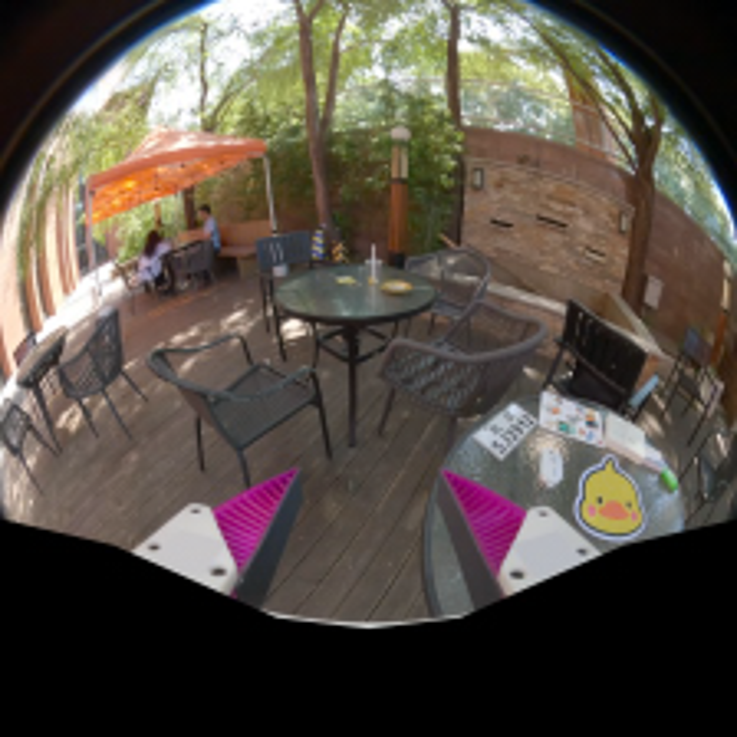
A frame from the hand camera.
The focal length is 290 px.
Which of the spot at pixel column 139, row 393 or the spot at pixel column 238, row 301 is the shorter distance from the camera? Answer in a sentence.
The spot at pixel column 139, row 393 is closest.

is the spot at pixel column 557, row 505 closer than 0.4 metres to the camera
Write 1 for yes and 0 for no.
0

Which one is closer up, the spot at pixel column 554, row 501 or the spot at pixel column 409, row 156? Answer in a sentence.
The spot at pixel column 554, row 501 is nearer.

